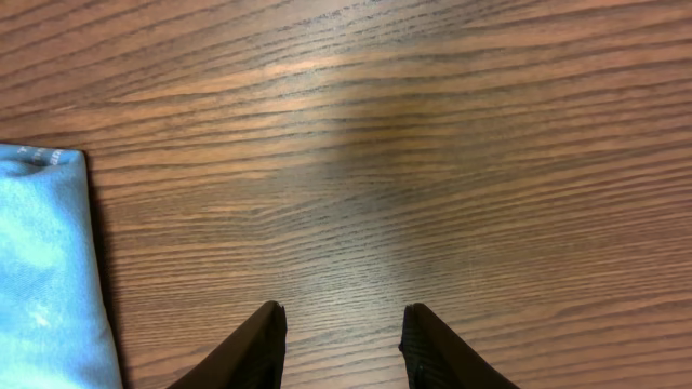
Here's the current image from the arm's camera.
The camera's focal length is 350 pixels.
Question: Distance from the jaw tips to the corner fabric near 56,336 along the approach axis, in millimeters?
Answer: 89

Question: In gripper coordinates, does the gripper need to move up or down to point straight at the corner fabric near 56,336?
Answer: down

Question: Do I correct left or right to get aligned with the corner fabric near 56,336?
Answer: left

